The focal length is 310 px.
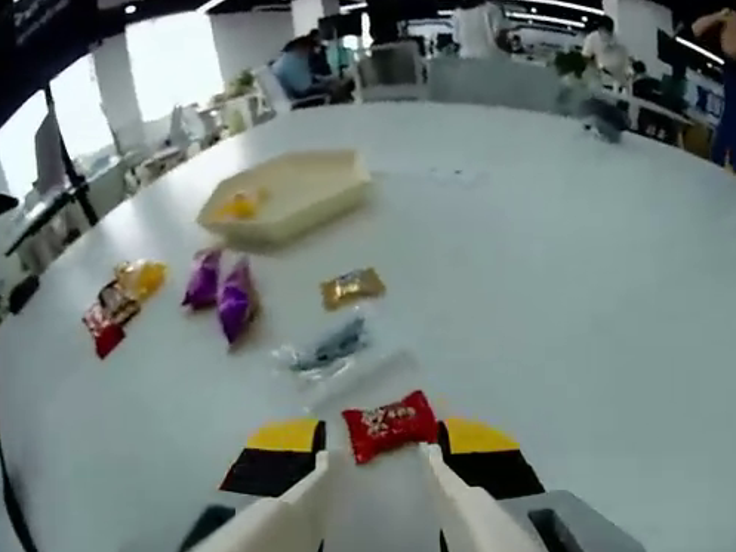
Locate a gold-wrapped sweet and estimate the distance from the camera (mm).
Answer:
(350, 287), 229 mm

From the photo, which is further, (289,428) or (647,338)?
(647,338)

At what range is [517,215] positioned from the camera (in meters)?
0.286

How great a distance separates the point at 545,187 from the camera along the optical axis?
332mm

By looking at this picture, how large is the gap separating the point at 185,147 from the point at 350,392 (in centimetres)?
345.2

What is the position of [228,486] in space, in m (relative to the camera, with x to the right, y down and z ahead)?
(-0.037, 0.054, 0.062)

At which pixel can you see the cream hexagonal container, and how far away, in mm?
[285,194], 376 mm

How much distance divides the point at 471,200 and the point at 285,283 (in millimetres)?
210

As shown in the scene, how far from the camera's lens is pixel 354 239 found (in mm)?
287

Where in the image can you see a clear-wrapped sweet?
(326, 349)

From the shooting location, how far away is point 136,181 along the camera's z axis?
3.058 metres

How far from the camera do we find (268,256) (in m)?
0.283

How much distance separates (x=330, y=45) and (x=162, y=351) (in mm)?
4105

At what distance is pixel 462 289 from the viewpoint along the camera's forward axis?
21.8cm

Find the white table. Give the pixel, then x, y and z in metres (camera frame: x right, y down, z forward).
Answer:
(615, 295), at (0.189, 0.015, 0.186)

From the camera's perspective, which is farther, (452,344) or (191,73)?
(191,73)

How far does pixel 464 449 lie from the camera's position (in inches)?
3.26

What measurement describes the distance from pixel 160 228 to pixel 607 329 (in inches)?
20.98

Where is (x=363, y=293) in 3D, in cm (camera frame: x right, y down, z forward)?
(-0.3, 1.3, 22.5)

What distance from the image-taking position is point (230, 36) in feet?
13.397

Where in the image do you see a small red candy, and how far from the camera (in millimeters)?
[391, 422], 141 millimeters

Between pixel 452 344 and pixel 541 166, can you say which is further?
pixel 541 166
